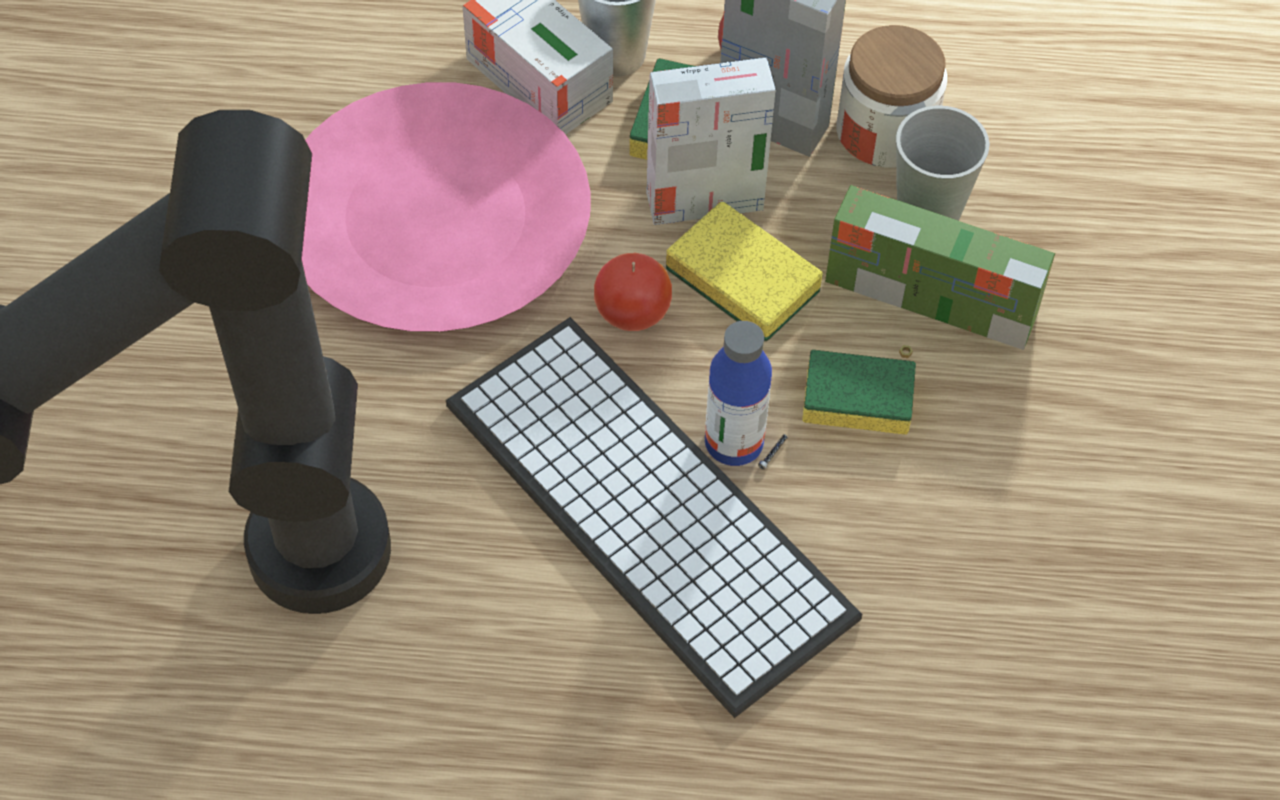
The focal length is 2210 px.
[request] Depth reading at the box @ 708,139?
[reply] About 6.0 ft.
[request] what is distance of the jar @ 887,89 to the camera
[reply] About 6.1 ft.
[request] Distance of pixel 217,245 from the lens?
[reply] About 4.3 ft.
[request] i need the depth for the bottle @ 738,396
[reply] About 5.5 ft.
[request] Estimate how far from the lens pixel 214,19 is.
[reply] About 6.7 ft.
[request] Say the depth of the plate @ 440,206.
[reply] About 6.3 ft.
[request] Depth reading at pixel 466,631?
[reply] About 5.6 ft.
